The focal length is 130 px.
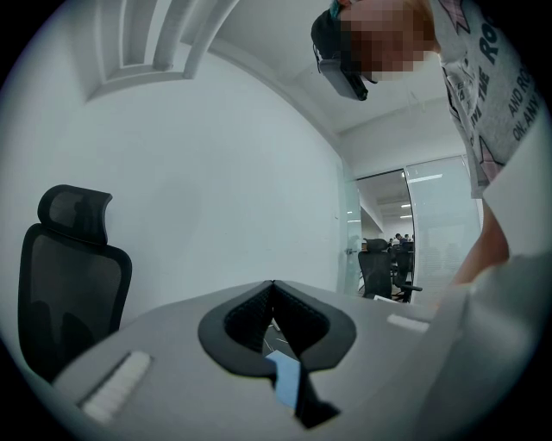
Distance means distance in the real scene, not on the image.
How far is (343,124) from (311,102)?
0.974m

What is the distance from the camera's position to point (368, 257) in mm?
1208

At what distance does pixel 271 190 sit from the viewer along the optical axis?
2.885 feet

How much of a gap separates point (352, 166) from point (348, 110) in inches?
45.92

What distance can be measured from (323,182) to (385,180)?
3.658m

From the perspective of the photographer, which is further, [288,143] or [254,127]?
[288,143]

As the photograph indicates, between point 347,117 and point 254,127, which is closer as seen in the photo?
point 254,127

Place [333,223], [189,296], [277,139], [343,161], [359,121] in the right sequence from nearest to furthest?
[189,296] → [277,139] → [333,223] → [343,161] → [359,121]

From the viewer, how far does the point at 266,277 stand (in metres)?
0.785

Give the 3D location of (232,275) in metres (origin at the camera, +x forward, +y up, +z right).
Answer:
(0.641, -0.303, -0.224)

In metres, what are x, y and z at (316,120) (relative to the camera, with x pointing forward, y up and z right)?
(1.942, 1.768, 0.757)

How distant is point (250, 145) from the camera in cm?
79.7

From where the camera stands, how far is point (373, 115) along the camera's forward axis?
6.091 feet

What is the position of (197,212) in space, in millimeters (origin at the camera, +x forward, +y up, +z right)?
(564, 29, -364)

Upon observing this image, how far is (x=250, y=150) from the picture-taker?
2.602 feet

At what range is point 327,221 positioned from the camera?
1.380m

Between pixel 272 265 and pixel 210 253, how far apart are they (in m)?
0.414

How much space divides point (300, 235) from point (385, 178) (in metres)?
4.198

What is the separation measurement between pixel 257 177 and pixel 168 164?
506 millimetres

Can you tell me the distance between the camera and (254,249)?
29.60 inches

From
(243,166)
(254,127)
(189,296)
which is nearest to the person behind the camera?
(189,296)

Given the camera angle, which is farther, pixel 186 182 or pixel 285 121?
pixel 285 121

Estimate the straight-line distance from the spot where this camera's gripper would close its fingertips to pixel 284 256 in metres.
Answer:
0.822

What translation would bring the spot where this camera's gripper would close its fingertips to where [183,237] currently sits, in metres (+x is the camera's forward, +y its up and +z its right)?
(0.400, -0.031, -0.417)

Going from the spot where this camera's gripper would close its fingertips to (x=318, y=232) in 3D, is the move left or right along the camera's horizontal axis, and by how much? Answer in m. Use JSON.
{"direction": "right", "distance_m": 0.425}

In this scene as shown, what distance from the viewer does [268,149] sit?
2.960 feet

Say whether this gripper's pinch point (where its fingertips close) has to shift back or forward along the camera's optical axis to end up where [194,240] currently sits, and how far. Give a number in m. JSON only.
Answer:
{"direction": "forward", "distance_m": 0.431}
